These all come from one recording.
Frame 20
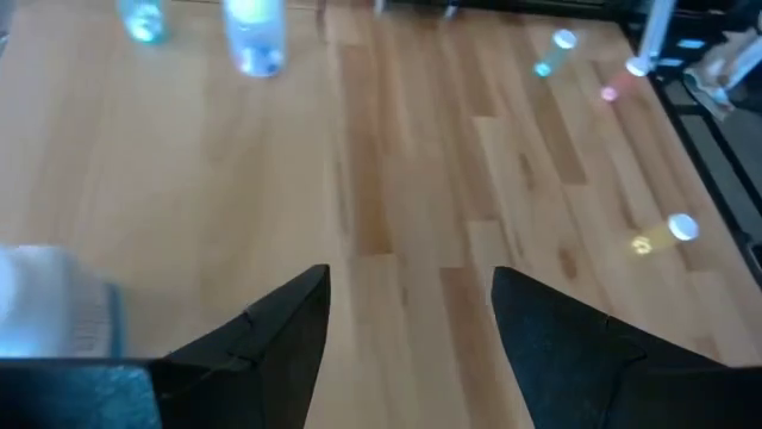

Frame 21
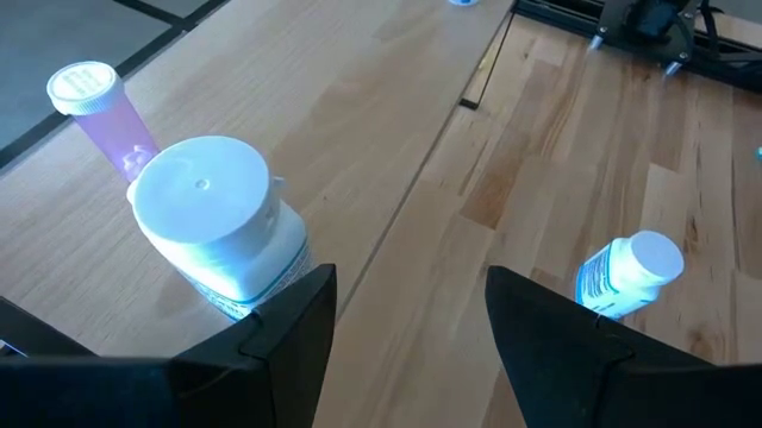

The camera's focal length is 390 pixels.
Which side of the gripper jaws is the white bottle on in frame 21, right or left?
left
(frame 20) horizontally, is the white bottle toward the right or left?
left
